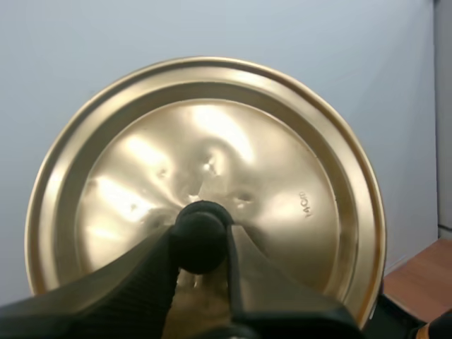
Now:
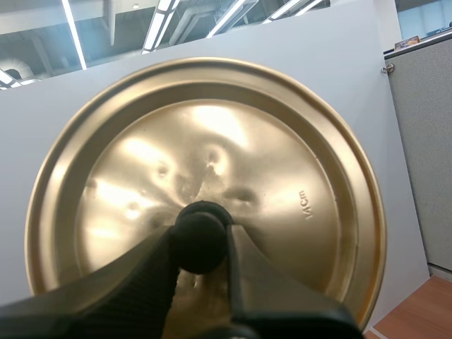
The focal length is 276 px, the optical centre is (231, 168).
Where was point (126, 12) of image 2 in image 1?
out of view
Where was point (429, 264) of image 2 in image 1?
[439, 226]
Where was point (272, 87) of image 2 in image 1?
moved
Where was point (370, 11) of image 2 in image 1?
out of view
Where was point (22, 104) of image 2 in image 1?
out of view
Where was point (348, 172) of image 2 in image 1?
moved
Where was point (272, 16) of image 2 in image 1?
out of view
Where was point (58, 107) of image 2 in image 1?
out of view
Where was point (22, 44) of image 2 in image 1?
out of view
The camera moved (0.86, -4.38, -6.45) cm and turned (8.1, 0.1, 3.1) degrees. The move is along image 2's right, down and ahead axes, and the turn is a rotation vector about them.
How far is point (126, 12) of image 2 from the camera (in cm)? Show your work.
In image 1: out of view, so can't triangulate
Depth ≈ 376.0 cm
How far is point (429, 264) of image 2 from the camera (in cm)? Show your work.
In image 1: (439, 226)
Lens distortion: small
Corrected for the turn = (439, 226) rotated by (-8.1, -0.1, -3.1) degrees = (450, 256)
Parallax in x = 450 − 429 = 21 px
Pixels from centre = 450 − 231 = 219 px
Depth = (focal length × move right − pixels from centre × move ahead) / parallax = (276 × 0.86 − 219 × (-6.45)) / 21 = (237.36 − (-1412.55)) / 21 = 1649.91 / 21 = 78.6 cm
